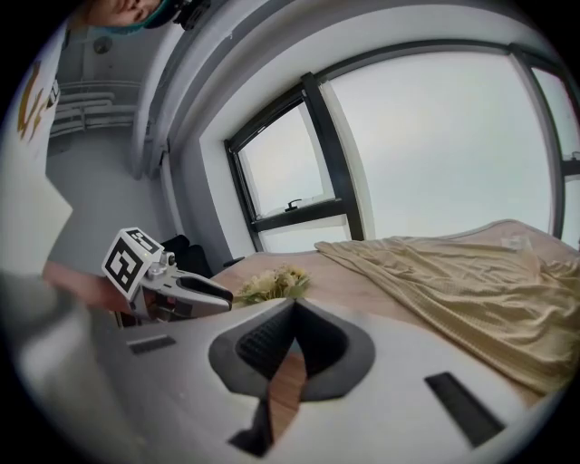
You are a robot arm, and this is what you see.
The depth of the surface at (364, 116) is 61.7 centimetres.
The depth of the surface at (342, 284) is 33.5 centimetres.
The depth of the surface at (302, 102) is 72.2 centimetres.
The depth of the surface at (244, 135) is 102.4 centimetres.
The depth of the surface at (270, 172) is 109.0 centimetres.
